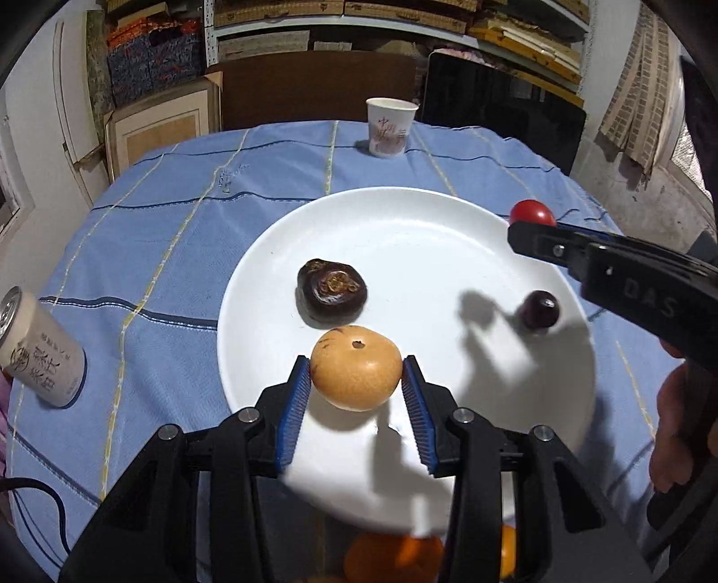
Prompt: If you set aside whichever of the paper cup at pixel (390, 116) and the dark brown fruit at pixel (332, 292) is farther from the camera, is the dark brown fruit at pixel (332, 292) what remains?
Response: Yes.

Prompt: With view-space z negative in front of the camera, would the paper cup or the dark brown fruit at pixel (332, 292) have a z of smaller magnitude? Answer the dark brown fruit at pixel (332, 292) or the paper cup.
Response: The dark brown fruit.

